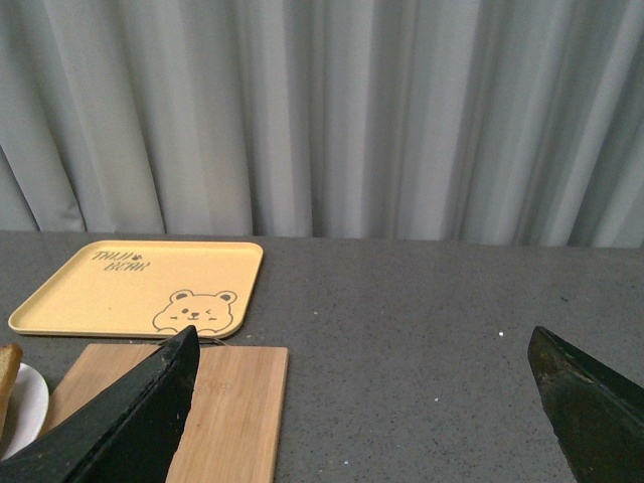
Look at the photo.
how far away is pixel column 397, row 311 from the camera in this shot

About 548mm.

Determine whether pixel column 252, row 441 is located at a distance greater than 200mm from the camera. (Y/N)

Y.

Give me the depth of pixel column 621, row 357.

About 473mm.

Pixel column 162, row 404 or pixel column 134, row 208, farther from camera?

Pixel column 134, row 208.

Estimate how far from the lens pixel column 432, row 19 is.

About 568mm.

What is the depth value of pixel column 184, row 304?

About 558mm.

How far do you reckon pixel column 184, row 304 is from pixel column 397, row 311?

About 296mm.

